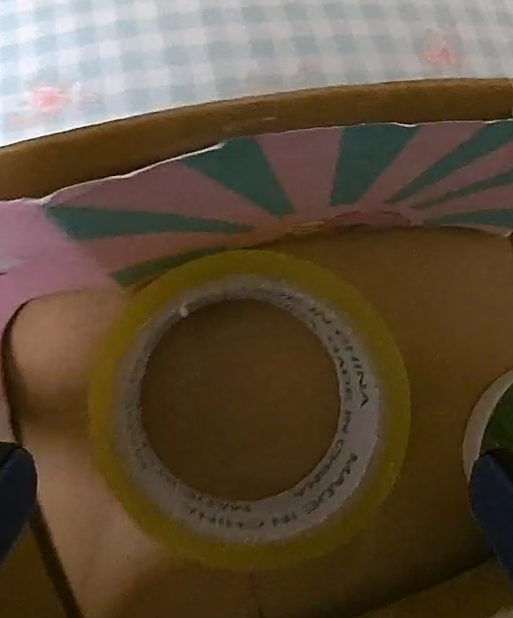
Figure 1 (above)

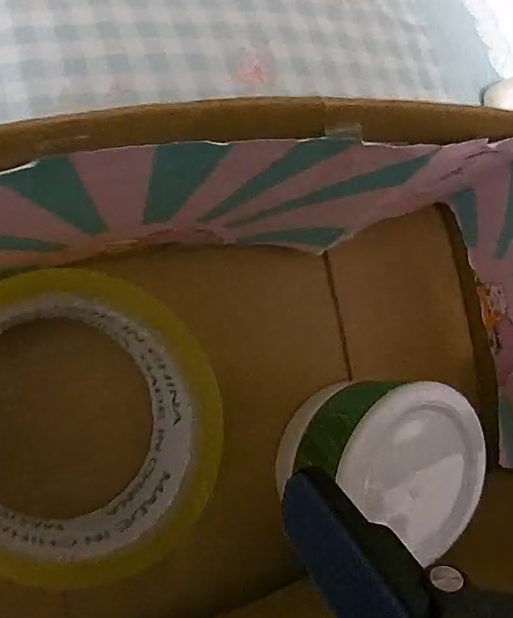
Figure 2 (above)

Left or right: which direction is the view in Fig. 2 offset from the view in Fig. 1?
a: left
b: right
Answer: b
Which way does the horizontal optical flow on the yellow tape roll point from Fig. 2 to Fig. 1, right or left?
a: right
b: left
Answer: a
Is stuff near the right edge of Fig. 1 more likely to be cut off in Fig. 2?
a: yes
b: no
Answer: b
